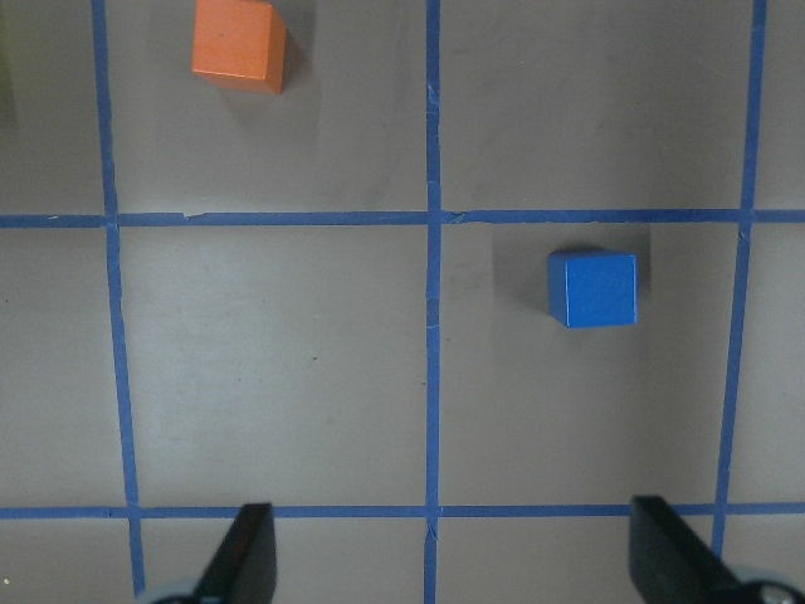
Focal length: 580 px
The forward offset of the blue block from the gripper's fingertips along the gripper's pointing direction is 25 centimeters.
The lateral offset of the blue block from the gripper fingertips is 12 centimeters to the right.
